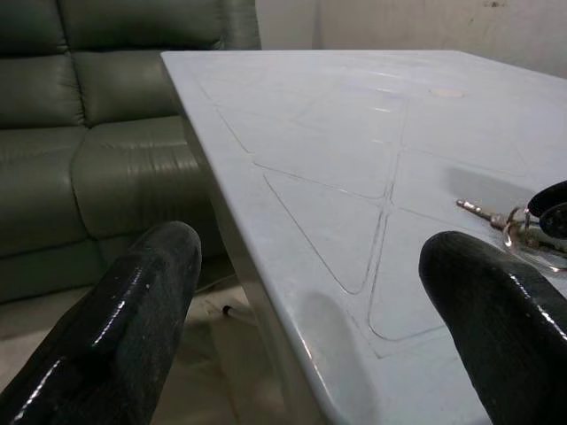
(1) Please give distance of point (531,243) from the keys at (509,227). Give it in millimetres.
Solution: 15
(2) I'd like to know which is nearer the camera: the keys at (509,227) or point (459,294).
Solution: point (459,294)
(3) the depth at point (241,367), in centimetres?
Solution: 91.5
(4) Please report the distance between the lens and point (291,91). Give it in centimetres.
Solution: 50.2
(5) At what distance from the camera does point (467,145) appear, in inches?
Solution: 13.8
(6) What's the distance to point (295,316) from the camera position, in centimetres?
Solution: 15.6
